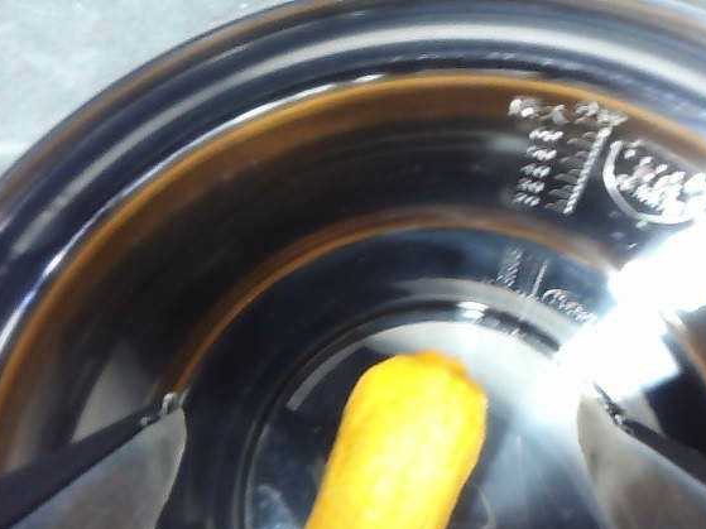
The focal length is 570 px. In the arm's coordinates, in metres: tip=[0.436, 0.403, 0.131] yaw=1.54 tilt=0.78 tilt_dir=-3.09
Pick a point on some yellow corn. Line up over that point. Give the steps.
Yellow corn: pixel (400, 469)
Where the gripper would land: (389, 427)
Error right in the picture ≈ 0.003 m
Error up in the picture ≈ -0.011 m
Picture right, in the arm's axes = (cos(yaw), sin(yaw)) = (cos(1.54), sin(1.54)) = (0.031, 1.000)
Picture up, in the arm's axes = (-sin(yaw), cos(yaw)) = (-1.000, 0.031)
Move = error right × picture right + error up × picture up = 0.003 × (0.031, 1.000) + (-0.011) × (-1.000, 0.031) = (0.011, 0.003) m
New position = tip + move = (0.436, 0.403) + (0.011, 0.003) = (0.447, 0.406) m
Distance to move = √(0.011² + 0.003²) = 0.011 m
Lined up to begin with (within 0.02 m)? 0.011 < 0.02, so yes
